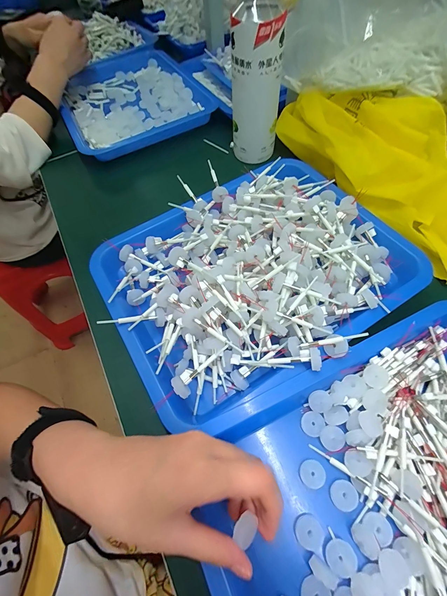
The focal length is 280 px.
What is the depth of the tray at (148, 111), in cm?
55.7
